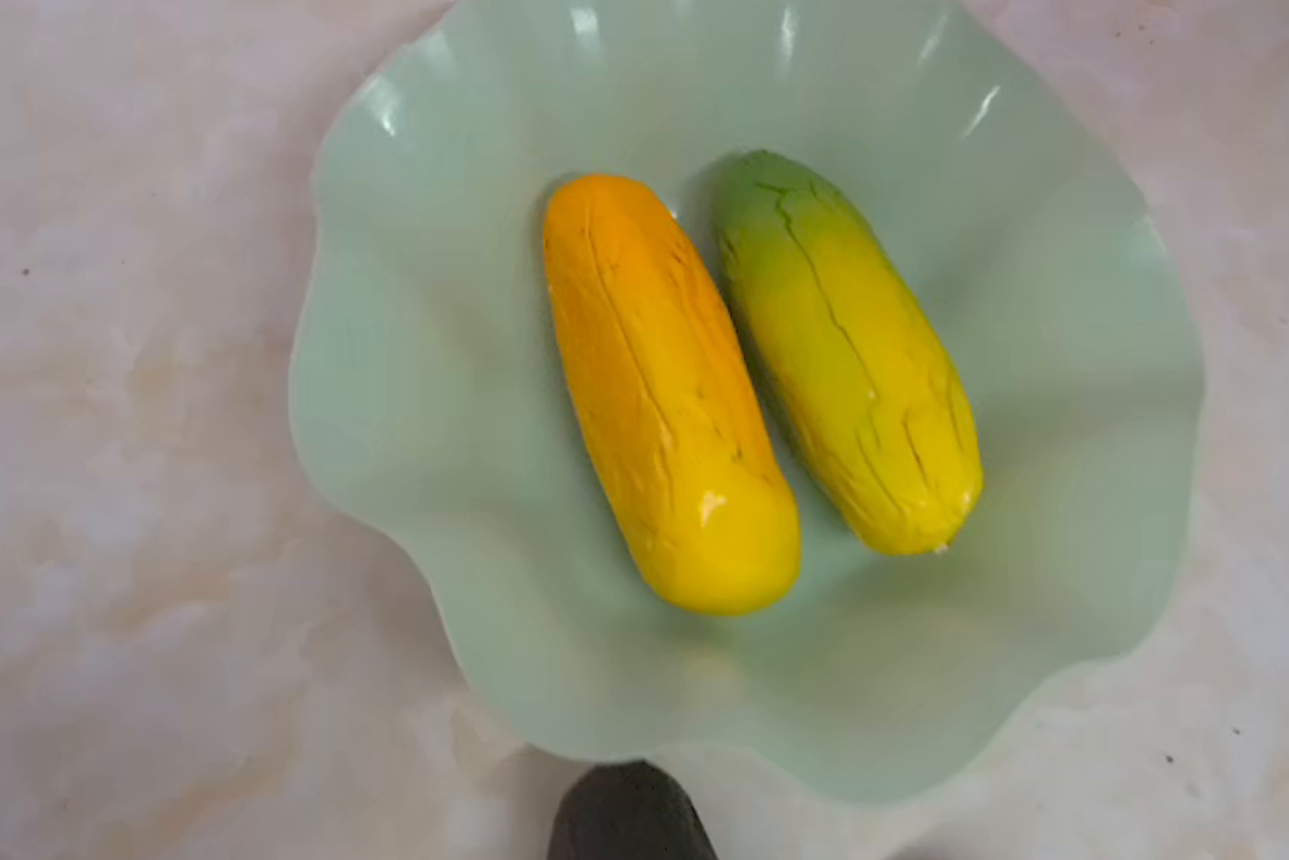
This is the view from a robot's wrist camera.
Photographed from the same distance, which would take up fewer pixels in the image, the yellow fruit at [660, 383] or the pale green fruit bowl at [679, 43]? The yellow fruit.
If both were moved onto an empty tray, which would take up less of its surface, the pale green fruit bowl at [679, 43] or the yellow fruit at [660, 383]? The yellow fruit.
